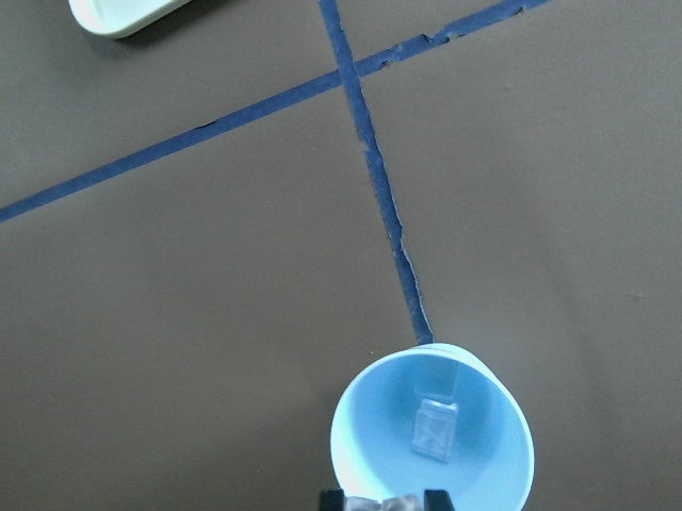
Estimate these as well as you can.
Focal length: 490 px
Q: Which is the far one, the surface at (130, 281) or the surface at (658, 432)?
A: The surface at (130, 281)
Q: Which is farther out, the surface at (607, 256) or the surface at (197, 195)?
A: The surface at (197, 195)
Q: Compute the norm of the vector from the surface at (607, 256) to the surface at (130, 281).
A: 0.283 m
Q: Tell me the distance from the camera to the surface at (357, 154).
A: 0.284 m
